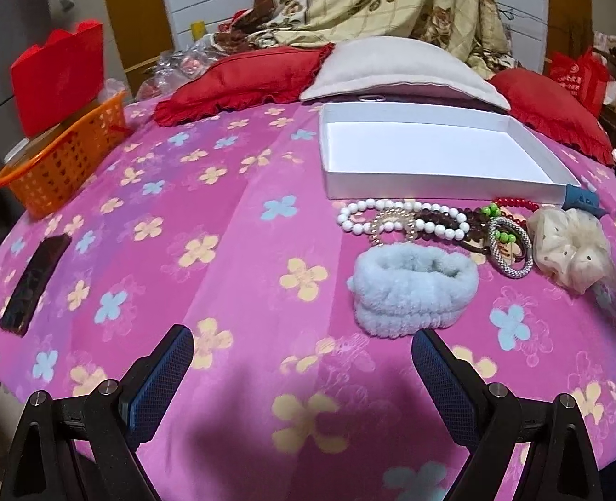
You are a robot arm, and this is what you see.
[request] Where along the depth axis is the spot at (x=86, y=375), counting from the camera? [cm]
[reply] 16.6 centimeters.
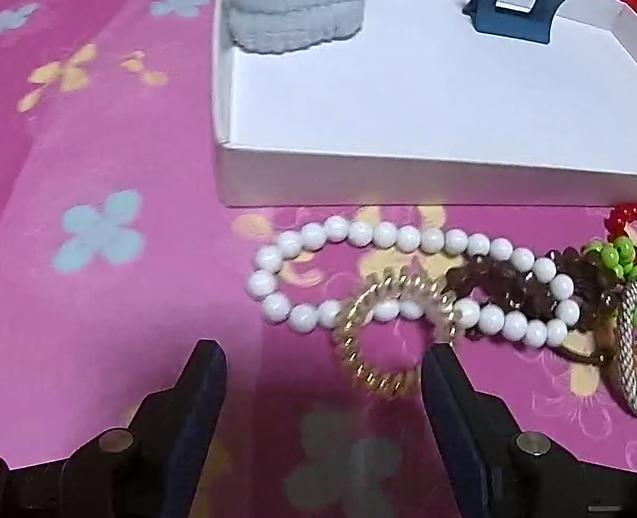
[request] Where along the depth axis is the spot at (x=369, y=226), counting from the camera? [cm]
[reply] 17.3 centimeters.
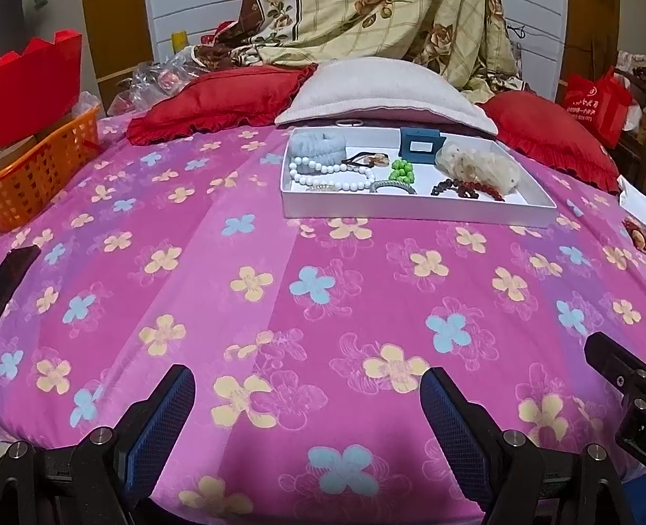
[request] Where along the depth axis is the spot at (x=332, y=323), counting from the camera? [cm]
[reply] 24.6 centimeters.
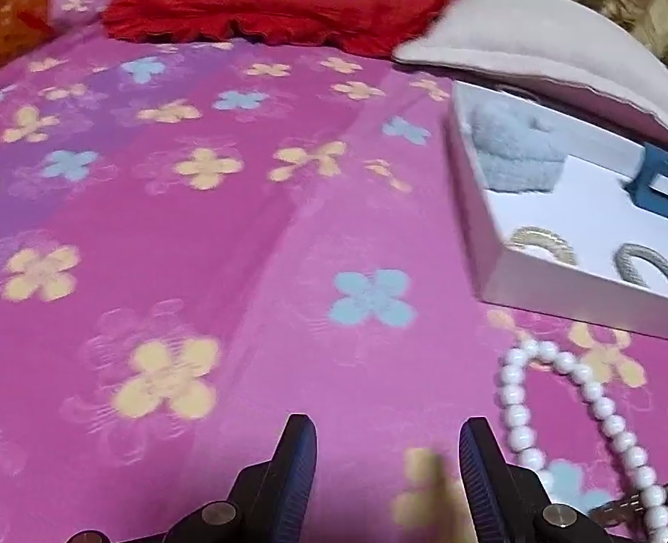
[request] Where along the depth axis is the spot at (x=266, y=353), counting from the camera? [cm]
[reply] 16.5 centimeters.
